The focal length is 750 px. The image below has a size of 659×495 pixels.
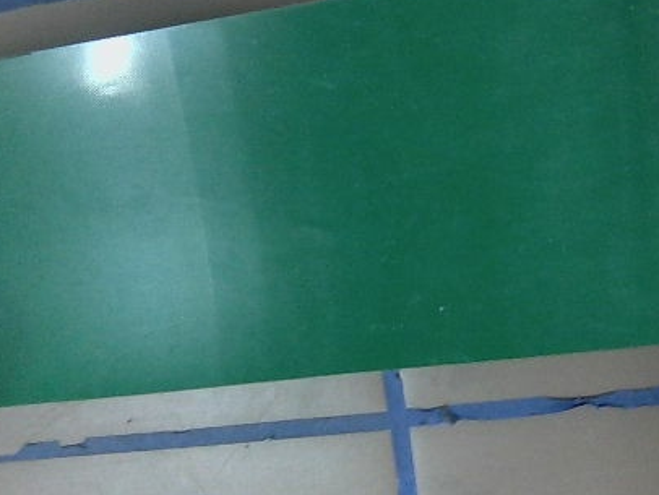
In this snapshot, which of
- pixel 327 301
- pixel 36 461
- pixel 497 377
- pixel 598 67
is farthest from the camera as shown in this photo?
pixel 36 461

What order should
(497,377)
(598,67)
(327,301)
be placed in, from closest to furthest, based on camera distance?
(598,67), (327,301), (497,377)

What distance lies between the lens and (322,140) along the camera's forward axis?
30.0cm

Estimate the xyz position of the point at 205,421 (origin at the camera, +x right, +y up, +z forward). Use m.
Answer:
(-0.067, -0.094, 0.413)

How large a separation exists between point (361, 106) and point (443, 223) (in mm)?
56

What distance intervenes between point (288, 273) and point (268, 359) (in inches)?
1.49

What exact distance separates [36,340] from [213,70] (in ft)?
0.47

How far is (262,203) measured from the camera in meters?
0.31

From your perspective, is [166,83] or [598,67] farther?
[166,83]

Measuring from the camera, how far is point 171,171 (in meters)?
0.31

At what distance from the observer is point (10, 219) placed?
332 mm

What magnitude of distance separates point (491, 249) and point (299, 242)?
77 millimetres

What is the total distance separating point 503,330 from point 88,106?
0.19 meters

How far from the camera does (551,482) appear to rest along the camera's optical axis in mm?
378

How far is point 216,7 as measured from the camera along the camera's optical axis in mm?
369

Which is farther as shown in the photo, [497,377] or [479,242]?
[497,377]

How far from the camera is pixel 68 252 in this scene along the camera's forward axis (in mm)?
328

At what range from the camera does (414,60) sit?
0.944 ft

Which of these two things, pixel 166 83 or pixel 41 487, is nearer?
pixel 166 83

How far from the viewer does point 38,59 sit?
1.040 ft

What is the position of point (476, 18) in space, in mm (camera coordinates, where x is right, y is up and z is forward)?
(56, 87, 280)

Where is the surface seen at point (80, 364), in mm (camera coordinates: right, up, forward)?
(-108, -51, 336)
